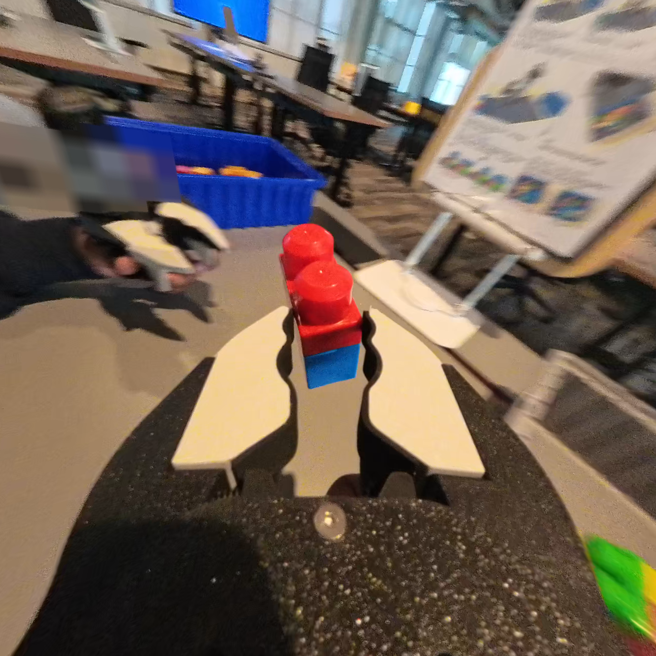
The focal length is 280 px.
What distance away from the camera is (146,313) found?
13.86 inches

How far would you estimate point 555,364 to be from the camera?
328 mm

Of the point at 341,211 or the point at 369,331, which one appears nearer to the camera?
the point at 369,331

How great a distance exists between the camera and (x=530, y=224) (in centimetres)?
40.3

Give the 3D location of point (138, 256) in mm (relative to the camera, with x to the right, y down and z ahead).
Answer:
(-168, -64, 244)

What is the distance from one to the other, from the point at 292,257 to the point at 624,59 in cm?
50.9

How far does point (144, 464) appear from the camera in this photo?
0.062 m

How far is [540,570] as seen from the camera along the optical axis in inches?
1.90

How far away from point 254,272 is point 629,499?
59.9cm

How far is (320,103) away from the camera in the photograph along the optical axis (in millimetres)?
2222

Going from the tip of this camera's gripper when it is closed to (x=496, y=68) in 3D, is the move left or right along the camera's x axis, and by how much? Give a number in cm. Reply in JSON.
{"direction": "right", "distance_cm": 25.9}

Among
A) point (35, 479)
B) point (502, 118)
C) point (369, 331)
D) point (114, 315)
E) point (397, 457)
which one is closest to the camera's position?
point (397, 457)

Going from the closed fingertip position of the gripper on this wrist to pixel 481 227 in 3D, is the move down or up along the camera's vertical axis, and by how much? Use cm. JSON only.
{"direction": "up", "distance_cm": 15.4}

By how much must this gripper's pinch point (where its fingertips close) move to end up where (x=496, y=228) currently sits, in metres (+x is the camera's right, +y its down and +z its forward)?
(0.263, -0.147, 0.284)

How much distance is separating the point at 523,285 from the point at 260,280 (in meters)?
2.280

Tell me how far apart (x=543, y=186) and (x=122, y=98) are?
2.091 m

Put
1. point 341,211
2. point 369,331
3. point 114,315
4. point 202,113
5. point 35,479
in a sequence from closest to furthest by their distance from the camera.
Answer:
point 369,331 < point 35,479 < point 114,315 < point 341,211 < point 202,113

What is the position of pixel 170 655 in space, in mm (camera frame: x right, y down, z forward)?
(-21, 43, 36)

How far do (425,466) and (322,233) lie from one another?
11.3 cm

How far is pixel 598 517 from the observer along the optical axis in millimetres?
312

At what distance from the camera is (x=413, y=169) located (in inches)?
172.42

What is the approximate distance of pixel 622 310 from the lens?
111.05 inches

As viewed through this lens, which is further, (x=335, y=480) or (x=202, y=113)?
(x=202, y=113)

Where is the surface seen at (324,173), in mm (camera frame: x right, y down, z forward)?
(-42, -1800, 3197)

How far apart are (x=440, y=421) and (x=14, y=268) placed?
1.400ft

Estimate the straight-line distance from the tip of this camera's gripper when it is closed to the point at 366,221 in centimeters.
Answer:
282.4

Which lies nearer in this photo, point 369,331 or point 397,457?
point 397,457
